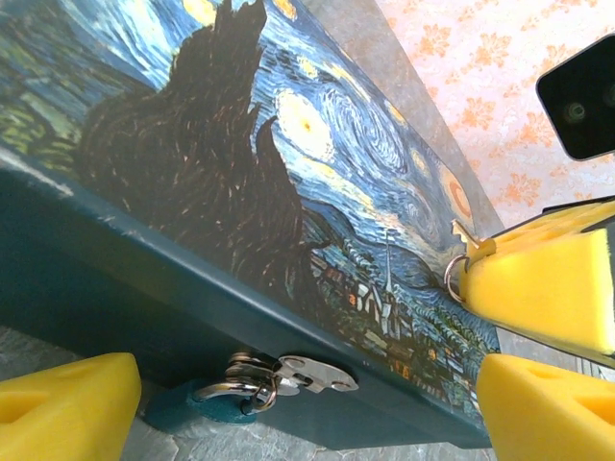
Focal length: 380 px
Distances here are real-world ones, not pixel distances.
**Question:** how far is it pixel [546, 157] to pixel [244, 297]
**Answer:** approx. 65.2 cm

**Question:** distance between pixel [461, 340] and pixel [513, 135]?
**Answer:** approx. 58.2 cm

**Question:** For this image, determine the depth of pixel [513, 135].
**Answer:** approx. 59.6 cm

**Question:** how far away is pixel [244, 297] from the camera in this shot
**Answer:** approx. 6.9 cm

**Question:** Depth-wise, pixel [556, 215] or pixel [546, 157]: which comes first?
**Answer:** pixel [556, 215]

**Question:** hey which is further back, pixel [461, 340] or pixel [184, 194]
**Answer:** pixel [461, 340]

**Question:** What depth would a depth sensor at the camera report for pixel [538, 285]?
**Answer:** approx. 11.0 cm

